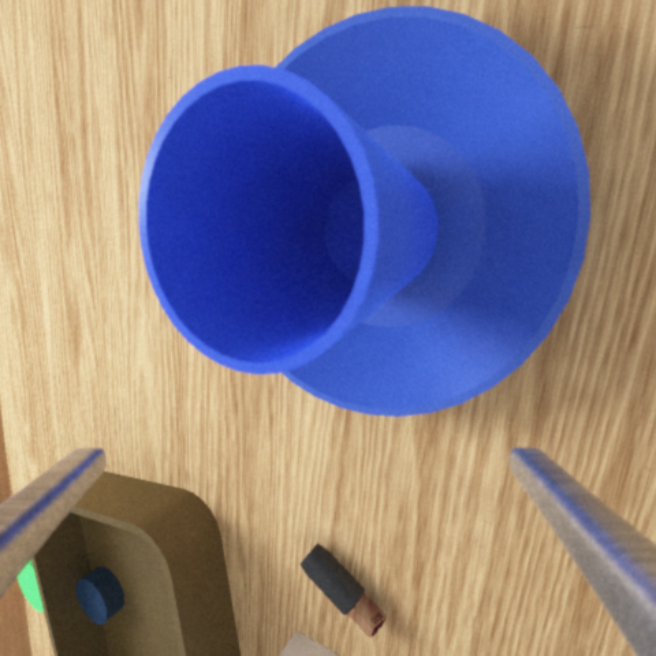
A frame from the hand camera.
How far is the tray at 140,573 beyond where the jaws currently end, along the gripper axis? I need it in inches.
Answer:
6.6 in
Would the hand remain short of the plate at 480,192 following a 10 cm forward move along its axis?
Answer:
No
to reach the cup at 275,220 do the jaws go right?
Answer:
No
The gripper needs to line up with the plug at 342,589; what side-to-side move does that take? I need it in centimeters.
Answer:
Right: 1.3 cm
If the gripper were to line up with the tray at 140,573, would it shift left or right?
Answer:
Left
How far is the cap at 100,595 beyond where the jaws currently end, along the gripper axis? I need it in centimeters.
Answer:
16.7 cm
